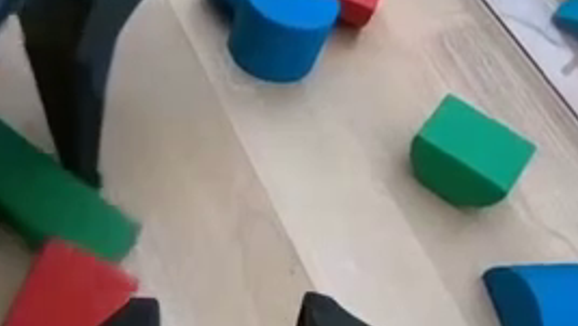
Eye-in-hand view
real distance the point at (149, 212) to the point at (419, 273) ... 9.7 cm
camera-to-point at (419, 273) distance ... 25.7 cm
est. distance the point at (257, 89) to the point at (296, 163) ... 3.7 cm
less depth (the point at (296, 163) vs the point at (42, 74)) ... the point at (42, 74)
the point at (48, 7) distance to camera ... 21.0 cm
